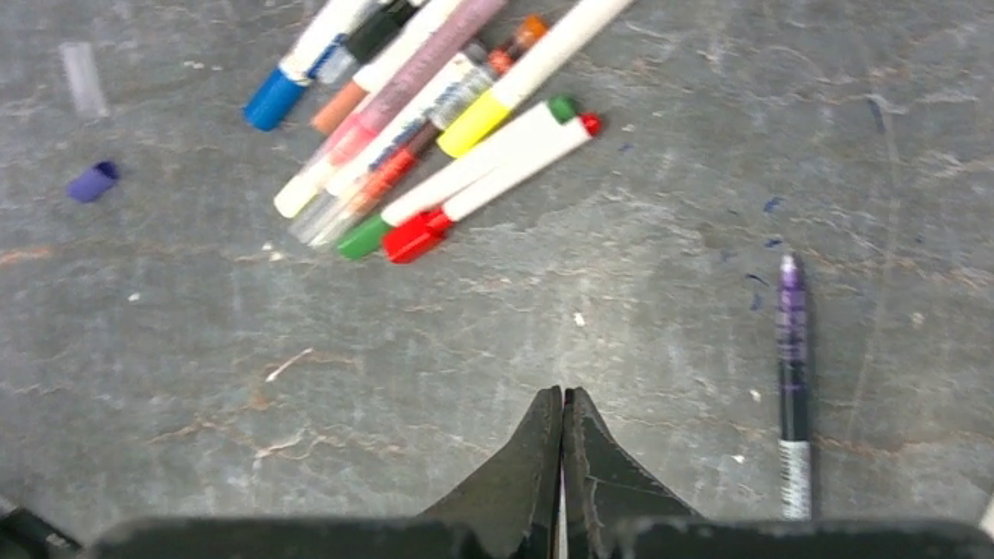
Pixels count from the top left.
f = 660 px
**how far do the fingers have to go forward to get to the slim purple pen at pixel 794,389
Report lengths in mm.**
Ignoring sideways offset, the slim purple pen at pixel 794,389 is ahead of the fingertips along the gripper's pointing direction by 42mm.

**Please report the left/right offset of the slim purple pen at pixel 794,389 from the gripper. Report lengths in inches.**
Measured sideways from the fingers, the position of the slim purple pen at pixel 794,389 is 3.0in right.

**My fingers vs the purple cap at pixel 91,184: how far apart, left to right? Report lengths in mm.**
The lateral move that lines the hand up with the purple cap at pixel 91,184 is 264mm left.

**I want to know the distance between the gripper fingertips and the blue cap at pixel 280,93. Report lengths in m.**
The distance separating the blue cap at pixel 280,93 from the fingertips is 0.233m.

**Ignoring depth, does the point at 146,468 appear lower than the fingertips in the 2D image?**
Yes.

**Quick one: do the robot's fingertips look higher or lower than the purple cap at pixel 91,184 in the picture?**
The robot's fingertips are lower in the picture.

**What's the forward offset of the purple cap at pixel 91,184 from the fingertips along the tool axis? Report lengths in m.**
Measured along the approach axis, the fingertips are short of the purple cap at pixel 91,184 by 0.208m.

